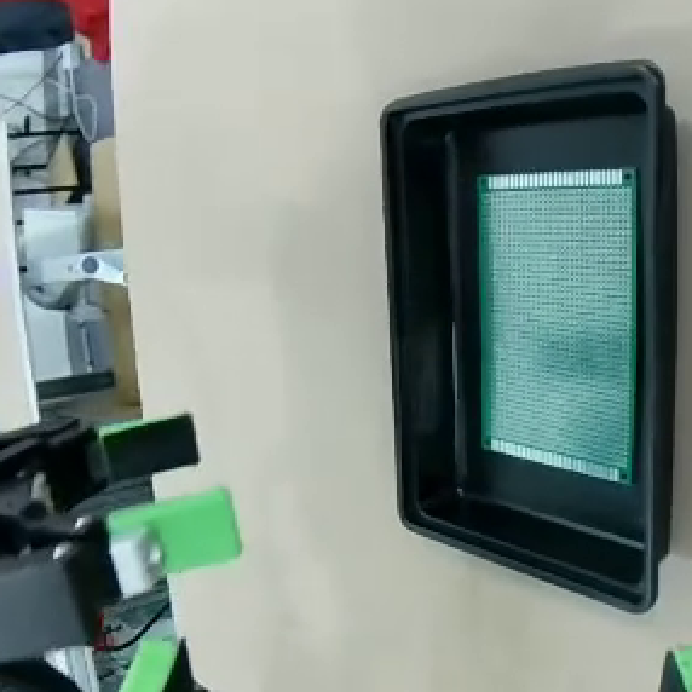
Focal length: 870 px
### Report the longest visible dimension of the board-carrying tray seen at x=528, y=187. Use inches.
7.5

